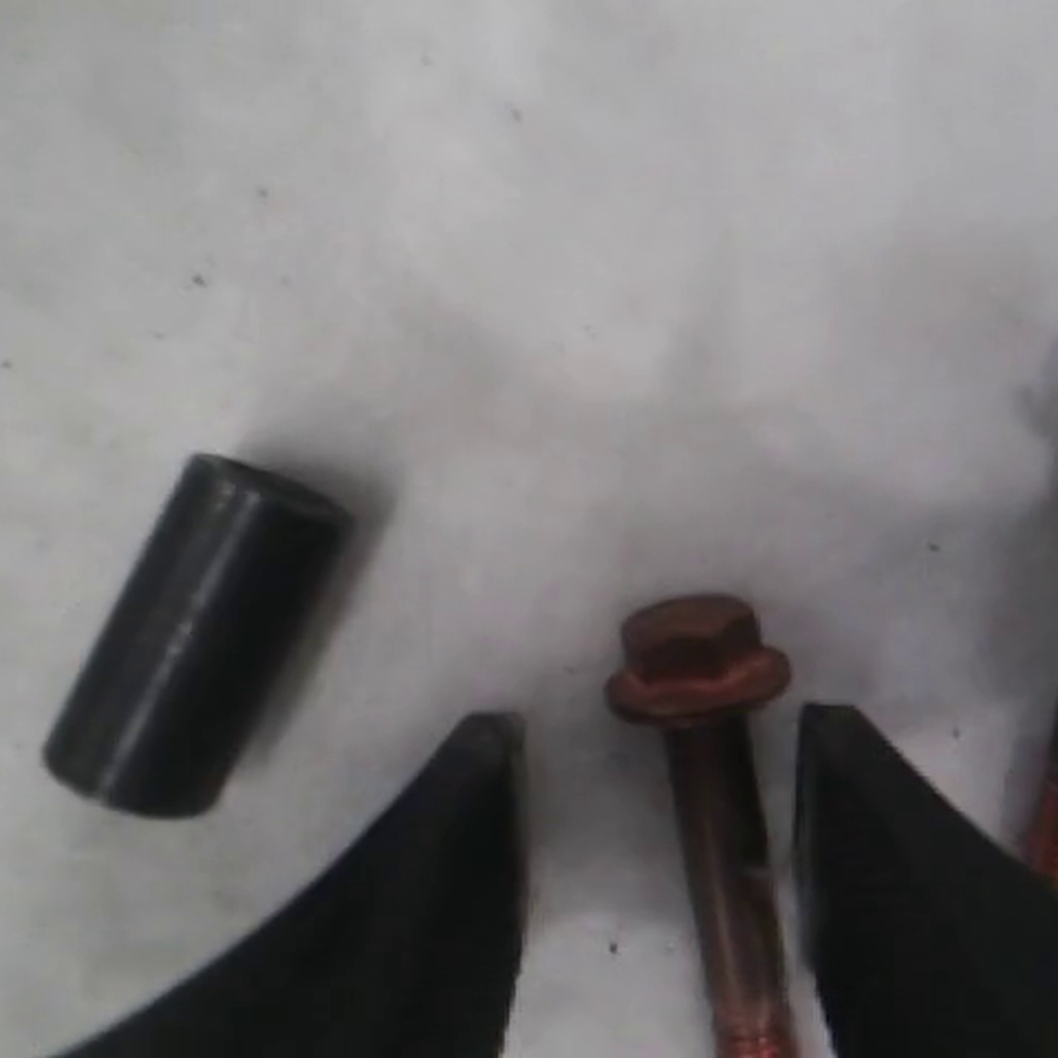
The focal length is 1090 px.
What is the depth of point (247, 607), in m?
0.106
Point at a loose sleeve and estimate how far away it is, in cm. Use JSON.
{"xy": [192, 635], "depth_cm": 10.4}
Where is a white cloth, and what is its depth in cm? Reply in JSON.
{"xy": [671, 245], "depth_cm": 12.3}
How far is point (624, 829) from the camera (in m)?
0.125
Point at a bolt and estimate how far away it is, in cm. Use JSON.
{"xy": [699, 660], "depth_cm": 11.5}
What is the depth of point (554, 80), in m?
0.123
